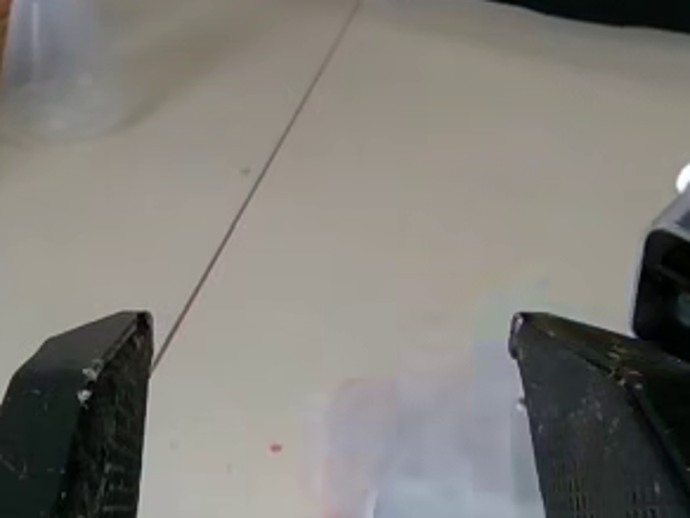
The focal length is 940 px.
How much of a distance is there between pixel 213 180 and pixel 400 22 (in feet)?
0.975

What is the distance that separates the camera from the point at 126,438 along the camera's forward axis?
87 millimetres

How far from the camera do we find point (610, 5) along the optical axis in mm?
829

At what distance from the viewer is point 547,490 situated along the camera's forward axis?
0.100 metres

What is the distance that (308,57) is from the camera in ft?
2.366

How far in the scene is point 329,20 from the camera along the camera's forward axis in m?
0.781

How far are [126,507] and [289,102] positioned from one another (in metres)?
0.596

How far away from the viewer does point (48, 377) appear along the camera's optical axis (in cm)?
7.6

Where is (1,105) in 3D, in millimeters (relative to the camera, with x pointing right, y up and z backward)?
(-233, 104, -610)

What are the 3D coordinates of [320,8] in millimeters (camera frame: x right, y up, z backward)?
(-24, 213, -798)

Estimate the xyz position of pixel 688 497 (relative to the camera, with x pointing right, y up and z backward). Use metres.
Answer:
(0.024, -0.017, -0.069)

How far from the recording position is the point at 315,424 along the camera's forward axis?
43.2 cm

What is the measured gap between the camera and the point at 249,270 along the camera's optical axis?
1.684ft

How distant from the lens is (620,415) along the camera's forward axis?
79 mm
